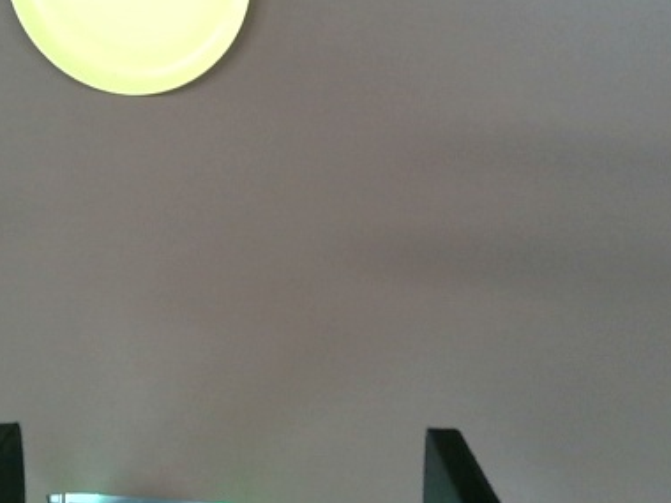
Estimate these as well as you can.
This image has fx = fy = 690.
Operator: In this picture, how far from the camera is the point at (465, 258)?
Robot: 0.637 meters
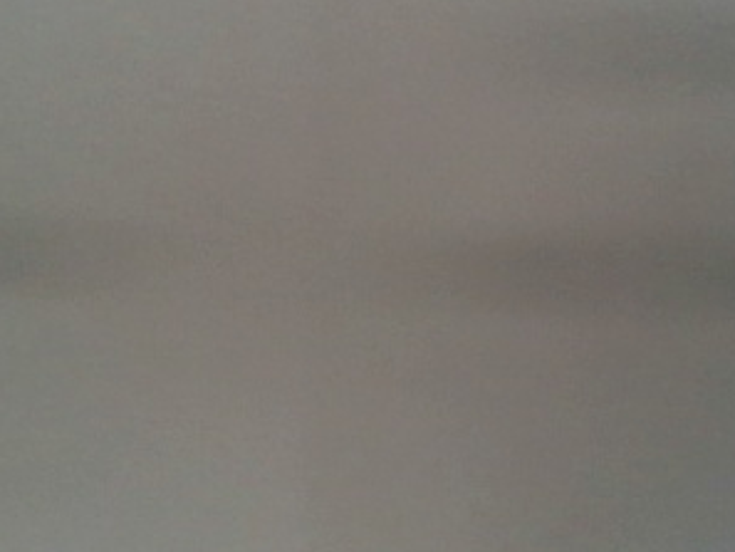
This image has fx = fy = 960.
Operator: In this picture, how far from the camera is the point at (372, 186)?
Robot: 0.426 meters
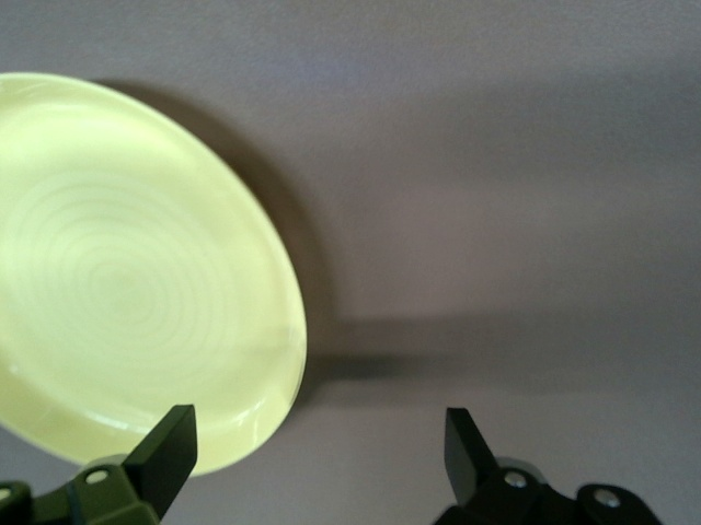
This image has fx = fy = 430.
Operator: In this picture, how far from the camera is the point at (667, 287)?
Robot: 0.156 meters
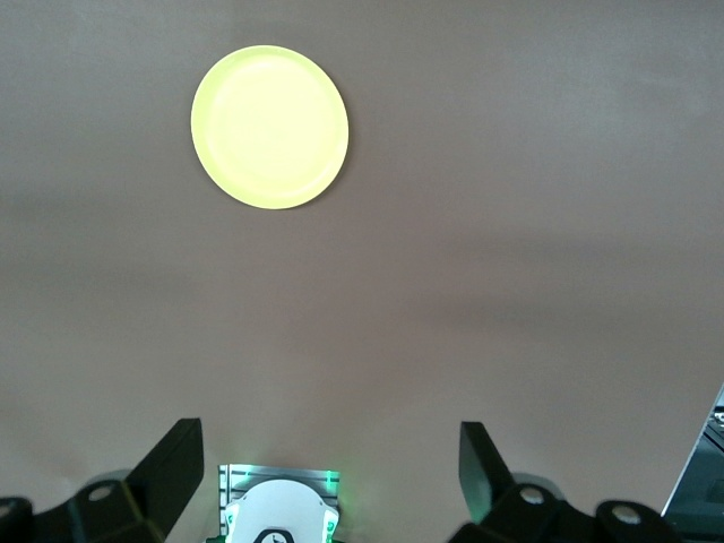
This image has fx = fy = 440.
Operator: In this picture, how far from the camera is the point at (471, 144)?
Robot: 0.543 meters
